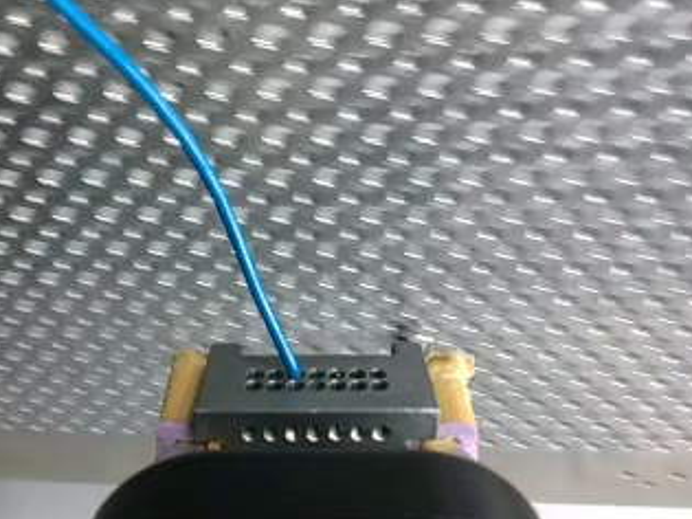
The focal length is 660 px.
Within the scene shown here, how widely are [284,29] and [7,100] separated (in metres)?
0.115

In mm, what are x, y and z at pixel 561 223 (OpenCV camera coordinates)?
(90, -15, 285)

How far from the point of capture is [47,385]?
379 millimetres

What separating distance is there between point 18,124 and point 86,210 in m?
0.046

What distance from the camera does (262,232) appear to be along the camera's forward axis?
296 mm

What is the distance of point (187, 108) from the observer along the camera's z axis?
25.7 cm

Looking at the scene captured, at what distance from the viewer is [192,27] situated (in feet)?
0.772

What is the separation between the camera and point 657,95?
24.6 centimetres

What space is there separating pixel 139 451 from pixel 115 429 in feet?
0.085

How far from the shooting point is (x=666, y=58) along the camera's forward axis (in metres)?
0.236

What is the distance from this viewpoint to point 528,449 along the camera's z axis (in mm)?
397

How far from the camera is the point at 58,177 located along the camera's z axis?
28.1 centimetres

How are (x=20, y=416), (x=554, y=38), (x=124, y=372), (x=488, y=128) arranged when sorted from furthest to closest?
1. (x=20, y=416)
2. (x=124, y=372)
3. (x=488, y=128)
4. (x=554, y=38)

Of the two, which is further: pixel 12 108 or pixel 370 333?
pixel 370 333

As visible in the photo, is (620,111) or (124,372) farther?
(124,372)

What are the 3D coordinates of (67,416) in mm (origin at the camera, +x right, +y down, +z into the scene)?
(-172, 97, 398)

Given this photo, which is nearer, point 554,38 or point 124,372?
point 554,38

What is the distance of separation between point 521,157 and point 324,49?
3.47 inches

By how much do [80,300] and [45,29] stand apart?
5.56 inches

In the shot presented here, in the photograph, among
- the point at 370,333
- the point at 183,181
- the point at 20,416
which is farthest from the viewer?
the point at 20,416

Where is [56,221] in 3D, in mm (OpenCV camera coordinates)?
(-132, -17, 295)

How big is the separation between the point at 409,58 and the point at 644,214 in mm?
121

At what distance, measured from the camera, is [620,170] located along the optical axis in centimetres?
26.7
